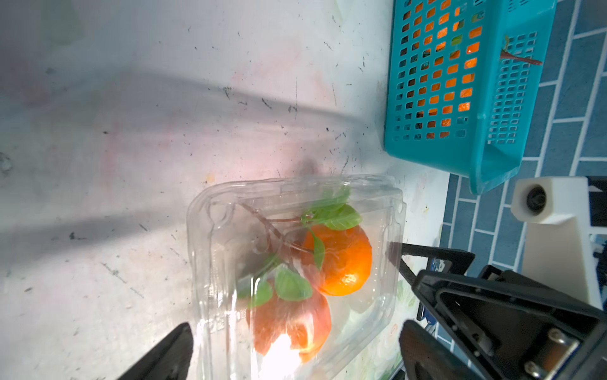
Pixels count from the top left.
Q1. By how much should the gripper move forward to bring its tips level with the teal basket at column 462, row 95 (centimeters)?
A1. Approximately 14.5 cm

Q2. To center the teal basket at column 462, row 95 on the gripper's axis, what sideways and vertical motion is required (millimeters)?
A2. 146 mm to the right, then 82 mm up

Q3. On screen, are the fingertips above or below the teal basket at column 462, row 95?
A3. Below

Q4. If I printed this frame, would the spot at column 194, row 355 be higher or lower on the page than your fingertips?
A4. Lower

